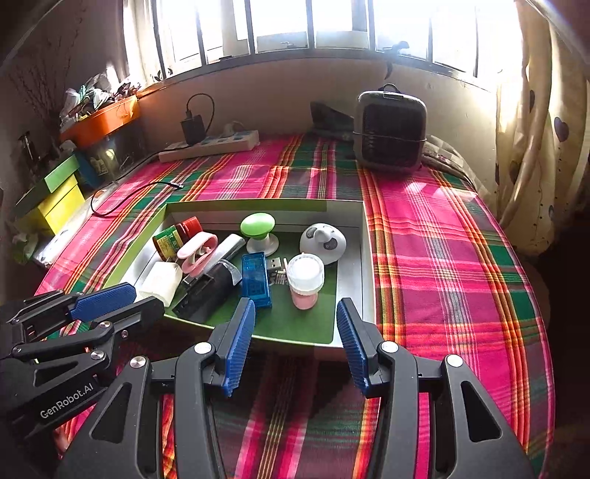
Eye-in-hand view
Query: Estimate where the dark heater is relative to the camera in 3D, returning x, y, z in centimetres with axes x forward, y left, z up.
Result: [28.3, -14.6, 18.9]
